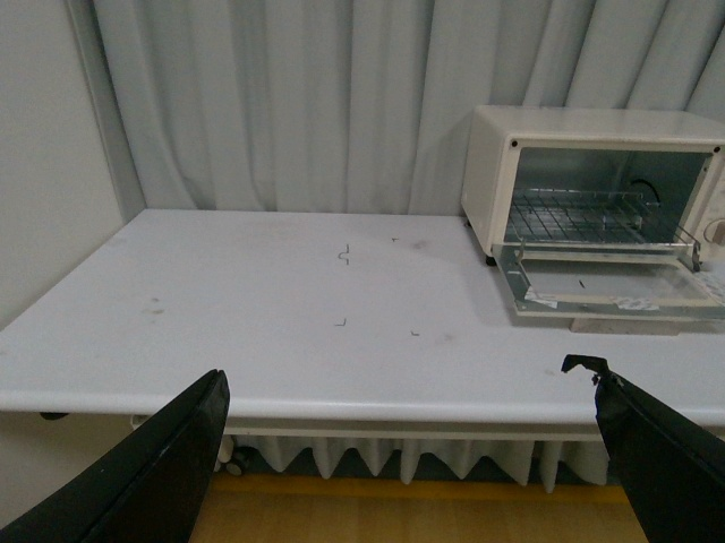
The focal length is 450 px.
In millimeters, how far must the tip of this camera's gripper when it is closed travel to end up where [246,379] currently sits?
393

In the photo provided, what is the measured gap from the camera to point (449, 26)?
25.61 inches

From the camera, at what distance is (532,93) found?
69.9cm

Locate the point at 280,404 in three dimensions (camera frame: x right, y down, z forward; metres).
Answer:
(-0.079, 0.122, 0.436)

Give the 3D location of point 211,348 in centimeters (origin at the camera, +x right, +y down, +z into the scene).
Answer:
(-16.8, 7.9, 50.3)

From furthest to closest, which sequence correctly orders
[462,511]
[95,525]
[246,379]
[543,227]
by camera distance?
[462,511] → [543,227] → [246,379] → [95,525]

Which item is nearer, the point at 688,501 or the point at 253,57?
the point at 688,501

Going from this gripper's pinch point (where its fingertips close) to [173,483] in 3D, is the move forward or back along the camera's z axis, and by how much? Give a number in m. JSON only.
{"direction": "back", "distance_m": 0.023}

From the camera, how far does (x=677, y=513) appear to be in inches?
3.08

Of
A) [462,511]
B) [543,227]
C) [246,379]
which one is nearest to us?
[246,379]

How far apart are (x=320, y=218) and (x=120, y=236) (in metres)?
0.342

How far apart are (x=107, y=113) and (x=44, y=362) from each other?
16.94 inches

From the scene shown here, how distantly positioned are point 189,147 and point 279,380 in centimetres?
48.9

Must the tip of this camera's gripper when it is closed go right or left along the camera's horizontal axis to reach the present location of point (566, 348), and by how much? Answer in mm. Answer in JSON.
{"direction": "right", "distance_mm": 225}

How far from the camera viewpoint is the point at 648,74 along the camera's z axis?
684mm

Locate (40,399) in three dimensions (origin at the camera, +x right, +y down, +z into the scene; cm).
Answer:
(-31.3, 11.9, 43.5)

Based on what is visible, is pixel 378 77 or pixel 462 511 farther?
pixel 462 511

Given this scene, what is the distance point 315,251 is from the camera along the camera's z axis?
0.729 meters

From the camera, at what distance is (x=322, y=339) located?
0.518 m

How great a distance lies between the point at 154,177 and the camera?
2.568 feet

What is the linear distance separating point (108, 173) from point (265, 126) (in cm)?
27.2

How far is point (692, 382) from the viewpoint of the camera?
18.51 inches

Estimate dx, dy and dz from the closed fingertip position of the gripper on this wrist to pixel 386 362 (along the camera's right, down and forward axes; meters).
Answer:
(0.018, 0.070, 0.387)

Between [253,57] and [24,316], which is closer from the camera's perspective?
[24,316]

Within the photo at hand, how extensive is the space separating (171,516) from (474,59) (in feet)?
2.417

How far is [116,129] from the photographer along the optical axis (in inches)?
29.13

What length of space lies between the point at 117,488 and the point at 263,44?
0.735 m
